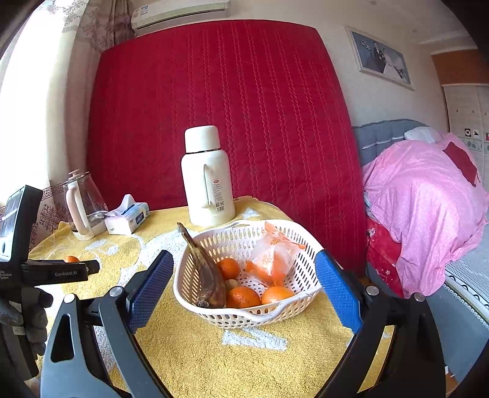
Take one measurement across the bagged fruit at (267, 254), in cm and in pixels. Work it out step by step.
Actual span: about 5.8 cm
Opposite edges: (254, 246), (291, 268)
Span in pixels = sqrt((291 - 254)^2 + (268 - 246)^2) = 43 px
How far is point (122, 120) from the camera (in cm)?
90.4
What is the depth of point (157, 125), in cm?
92.8
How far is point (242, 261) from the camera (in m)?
0.285
